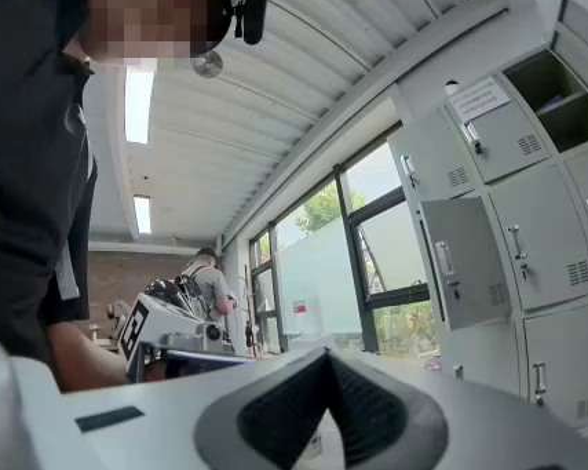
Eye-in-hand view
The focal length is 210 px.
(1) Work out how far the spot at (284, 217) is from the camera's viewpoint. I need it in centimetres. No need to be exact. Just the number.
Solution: 336
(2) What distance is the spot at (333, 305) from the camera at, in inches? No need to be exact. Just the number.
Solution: 88
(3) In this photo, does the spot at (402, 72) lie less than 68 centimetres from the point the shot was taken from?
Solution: No
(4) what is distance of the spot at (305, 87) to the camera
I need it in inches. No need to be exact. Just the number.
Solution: 66
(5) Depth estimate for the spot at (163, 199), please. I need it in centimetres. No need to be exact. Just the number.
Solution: 301
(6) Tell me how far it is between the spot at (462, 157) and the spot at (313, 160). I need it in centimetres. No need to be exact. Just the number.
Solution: 176
